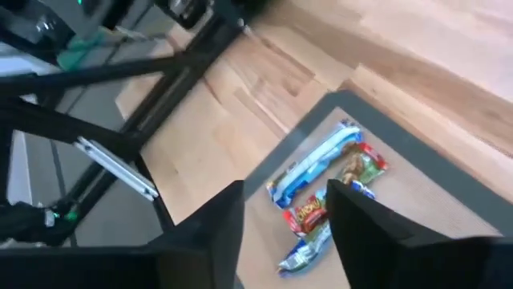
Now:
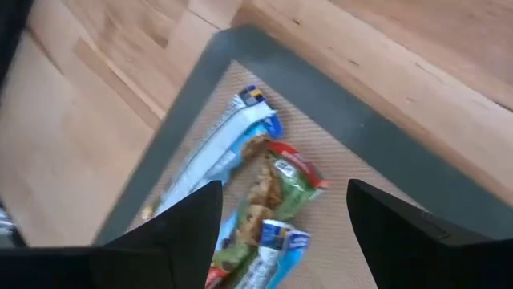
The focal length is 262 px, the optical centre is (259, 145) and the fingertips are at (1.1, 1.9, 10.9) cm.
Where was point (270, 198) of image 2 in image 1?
[356, 170]
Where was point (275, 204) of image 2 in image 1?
[359, 173]
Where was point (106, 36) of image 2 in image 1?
[257, 88]
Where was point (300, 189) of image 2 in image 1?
[372, 168]
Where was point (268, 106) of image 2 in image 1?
[358, 128]
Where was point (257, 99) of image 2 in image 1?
[351, 124]
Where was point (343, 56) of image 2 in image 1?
[398, 110]
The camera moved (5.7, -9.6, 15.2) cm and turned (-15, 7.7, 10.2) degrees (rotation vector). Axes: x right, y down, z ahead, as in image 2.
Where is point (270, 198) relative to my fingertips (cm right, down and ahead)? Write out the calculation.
In image 1: (356, 170)
Lens distortion: small
Corrected for the turn = (356, 170) rotated by (15, -7.7, -10.2) degrees = (316, 87)
Shift in y = 87 - 198 = -111 px
Pixels from centre = 87 - 145 = -58 px
Depth = (focal length * move down - pixels from centre * move ahead) / shift = (262 * (-9.6) - (-58) * 15.2) / (-111) = (-2515.2 - (-881.6)) / (-111) = -1633.6 / (-111) = 14.7 cm
Right of the camera = (x - centre x) * depth / focal length = (270 - 259) * 14.7 / 262 = 0.6 cm
Down from the camera = (y - centre y) * depth / focal length = (198 - 145) * 14.7 / 262 = 3.0 cm
Offset = (right, down, depth) - fingertips = (0.6, 3.0, 14.7) - (1.1, 1.9, 10.9) = (-0.5, 1.1, 3.8) cm
Between the fingers? no
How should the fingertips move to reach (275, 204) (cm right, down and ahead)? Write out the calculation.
In image 1: (359, 173)
Lens distortion: small
Corrected for the turn = (359, 173) rotated by (15, -7.7, -10.2) degrees = (319, 90)
Shift in y = 90 - 204 = -114 px
Pixels from centre = 90 - 145 = -55 px
Depth = (focal length * move down - pixels from centre * move ahead) / shift = (262 * (-9.6) - (-55) * 15.2) / (-114) = (-2515.2 - (-836)) / (-114) = -1679.2 / (-114) = 14.7 cm
Right of the camera = (x - centre x) * depth / focal length = (275 - 259) * 14.7 / 262 = 0.9 cm
Down from the camera = (y - centre y) * depth / focal length = (204 - 145) * 14.7 / 262 = 3.3 cm
Offset = (right, down, depth) - fingertips = (0.9, 3.3, 14.7) - (1.1, 1.9, 10.9) = (-0.2, 1.4, 3.8) cm
Between the fingers? no
